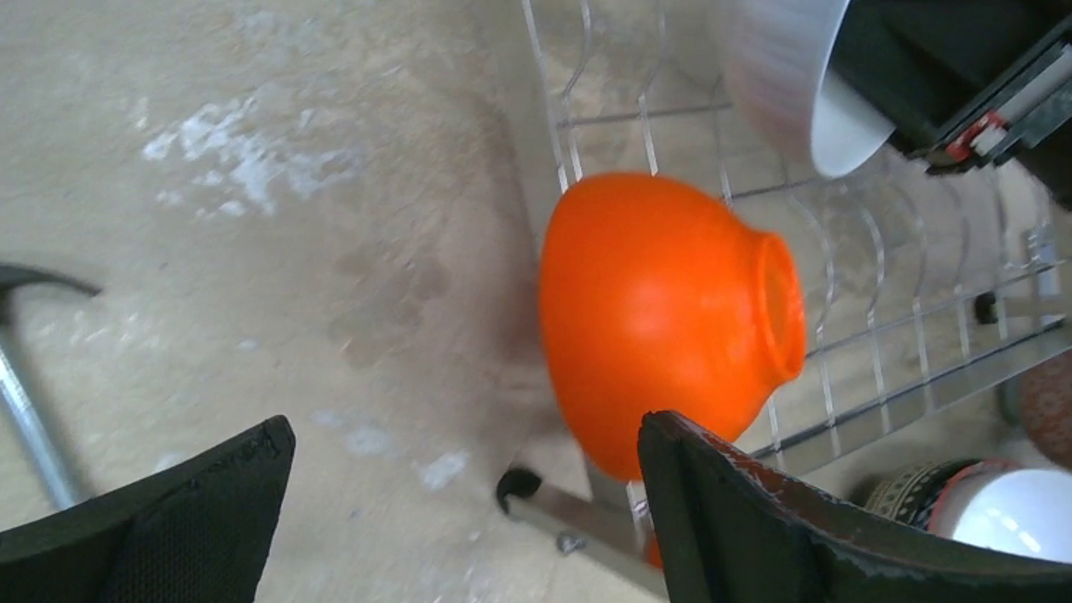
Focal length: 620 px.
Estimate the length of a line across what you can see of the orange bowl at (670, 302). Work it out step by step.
Physical size ~ 8.5 cm
Opposite edges: (544, 344), (798, 287)
Size in pixels = sqrt((798 - 544)**2 + (344 - 287)**2) = 260 px
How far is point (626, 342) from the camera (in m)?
0.176
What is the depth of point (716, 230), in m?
0.188
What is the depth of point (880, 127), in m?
0.256
